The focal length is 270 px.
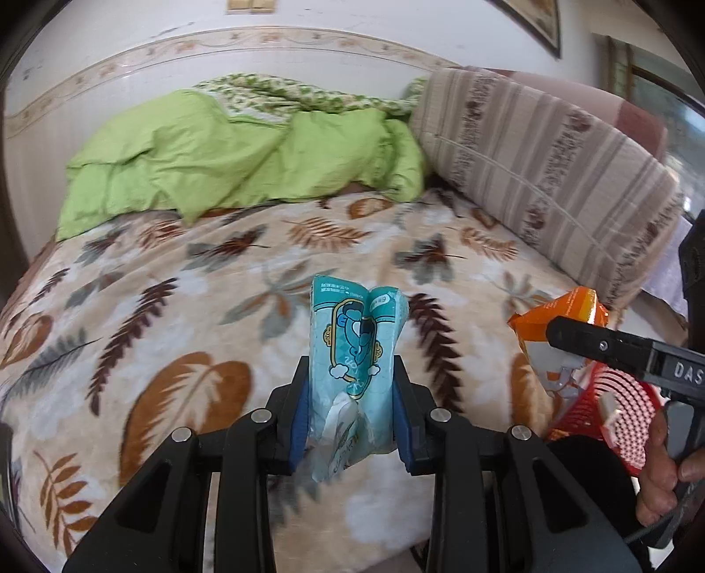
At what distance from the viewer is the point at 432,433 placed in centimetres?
7.3

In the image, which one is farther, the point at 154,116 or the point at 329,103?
the point at 329,103

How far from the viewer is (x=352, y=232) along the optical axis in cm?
50.7

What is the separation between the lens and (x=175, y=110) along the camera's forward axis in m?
0.45

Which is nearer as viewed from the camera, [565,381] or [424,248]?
[565,381]

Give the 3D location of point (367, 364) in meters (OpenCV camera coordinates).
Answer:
(0.006, 0.027, 0.101)

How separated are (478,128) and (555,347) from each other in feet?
2.11

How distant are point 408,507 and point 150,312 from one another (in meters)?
0.36

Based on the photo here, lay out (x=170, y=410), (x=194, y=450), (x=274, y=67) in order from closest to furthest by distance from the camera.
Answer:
(x=194, y=450)
(x=170, y=410)
(x=274, y=67)

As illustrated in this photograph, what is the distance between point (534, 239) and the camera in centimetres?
52.2

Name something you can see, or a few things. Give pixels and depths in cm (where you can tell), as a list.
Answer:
- white wall [131,26]
- upright blue wrapper [352,344]: 10.3 cm
- striped cushion [542,167]: 43.5 cm
- green quilt [247,162]: 54.6 cm
- leaf-patterned blanket [185,318]: 29.3 cm

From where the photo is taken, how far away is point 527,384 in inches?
9.80

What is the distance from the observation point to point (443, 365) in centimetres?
26.5

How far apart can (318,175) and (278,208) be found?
0.458 ft

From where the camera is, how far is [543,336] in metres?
0.14

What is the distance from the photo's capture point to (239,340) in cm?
27.8

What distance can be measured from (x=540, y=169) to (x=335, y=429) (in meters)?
0.63

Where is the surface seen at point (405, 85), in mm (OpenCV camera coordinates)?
(235, -908, 910)
